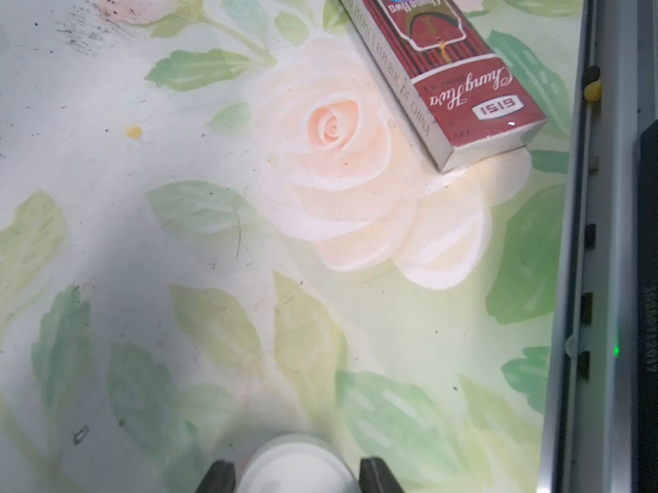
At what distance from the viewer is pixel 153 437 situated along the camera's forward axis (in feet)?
0.378

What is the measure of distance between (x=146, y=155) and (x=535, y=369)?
0.594 feet

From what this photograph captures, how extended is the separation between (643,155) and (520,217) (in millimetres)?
63

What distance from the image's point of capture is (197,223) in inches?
5.81

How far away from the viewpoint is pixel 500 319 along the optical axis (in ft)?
0.471

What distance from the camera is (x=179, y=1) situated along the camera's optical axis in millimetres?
197

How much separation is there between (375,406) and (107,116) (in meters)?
0.170

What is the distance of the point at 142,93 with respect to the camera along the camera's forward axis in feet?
0.561

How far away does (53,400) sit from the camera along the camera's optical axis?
116 millimetres

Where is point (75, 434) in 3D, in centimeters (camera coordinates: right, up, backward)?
(-8.8, -6.1, -11.3)

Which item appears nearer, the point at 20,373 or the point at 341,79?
the point at 20,373

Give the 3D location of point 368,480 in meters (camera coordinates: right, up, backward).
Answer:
(0.009, -0.052, -0.083)

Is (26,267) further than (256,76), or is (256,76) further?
(256,76)

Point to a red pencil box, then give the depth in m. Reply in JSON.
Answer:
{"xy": [422, 45], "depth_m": 0.176}

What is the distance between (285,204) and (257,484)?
0.102 meters

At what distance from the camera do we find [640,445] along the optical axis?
0.126 metres

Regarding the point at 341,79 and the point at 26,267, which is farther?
the point at 341,79

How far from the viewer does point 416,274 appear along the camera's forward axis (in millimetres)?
147
